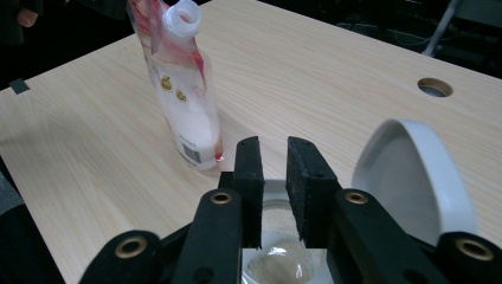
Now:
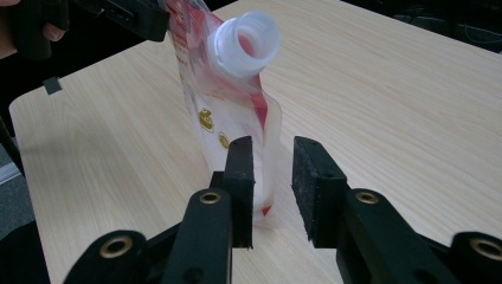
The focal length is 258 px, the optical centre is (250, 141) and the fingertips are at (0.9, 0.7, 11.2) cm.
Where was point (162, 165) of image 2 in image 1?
[133, 141]
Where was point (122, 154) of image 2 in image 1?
[96, 137]
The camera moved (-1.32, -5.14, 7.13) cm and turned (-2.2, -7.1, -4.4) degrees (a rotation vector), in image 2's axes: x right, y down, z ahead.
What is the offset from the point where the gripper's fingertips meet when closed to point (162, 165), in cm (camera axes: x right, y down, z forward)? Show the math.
Match in image 1: (133, 141)
Lens distortion: small
Without the rotation = (133, 141) rotated by (2.2, 7.1, 4.4) degrees = (170, 124)
Disparity in y = 124 − 165 = -41 px
Pixels from centre = 124 − 141 = -17 px
Depth = (focal length × move down − pixels from centre × move ahead) ÷ disparity = (258 × (-5.14) − (-17) × 7.13) ÷ (-41) = (-1326.12 − (-121.21)) ÷ (-41) = -1204.91 ÷ (-41) = 29.4 cm
Right of the camera = (x − centre x) × depth ÷ focal length = (162 − 250) × 29.4 ÷ 258 = -10.0 cm
Down from the camera = (y − centre y) × depth ÷ focal length = (165 − 141) × 29.4 ÷ 258 = 2.7 cm
From the fingertips = (right, down, depth) − fingertips = (-10.0, 2.7, 29.4) − (0.9, 0.7, 11.2) = (-10.9, 2.0, 18.2) cm
Would closing now pinch that exact spot? no
